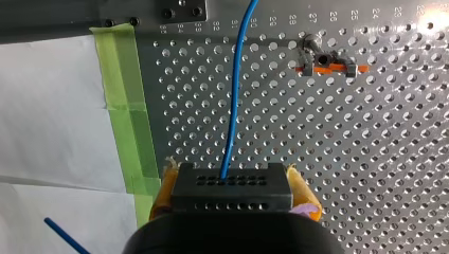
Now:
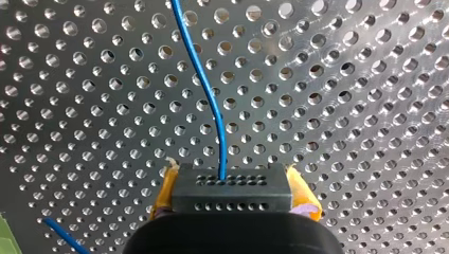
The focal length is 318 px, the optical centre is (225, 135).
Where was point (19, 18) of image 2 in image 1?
hidden
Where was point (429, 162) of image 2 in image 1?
out of view
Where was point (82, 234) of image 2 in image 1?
out of view
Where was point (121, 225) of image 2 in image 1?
out of view
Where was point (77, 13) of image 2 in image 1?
hidden
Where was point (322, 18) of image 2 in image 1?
[378, 216]
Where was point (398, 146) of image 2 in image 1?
out of view
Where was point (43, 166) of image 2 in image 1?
out of view
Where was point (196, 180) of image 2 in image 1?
on the gripper
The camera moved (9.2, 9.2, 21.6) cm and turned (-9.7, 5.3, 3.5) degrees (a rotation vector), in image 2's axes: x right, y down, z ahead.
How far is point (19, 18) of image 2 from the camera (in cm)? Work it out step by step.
Same point in image 1: hidden, so can't triangulate
Depth: about 20.8 cm
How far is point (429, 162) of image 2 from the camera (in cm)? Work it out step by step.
Same point in image 1: out of view, so can't triangulate
Depth: about 24.7 cm
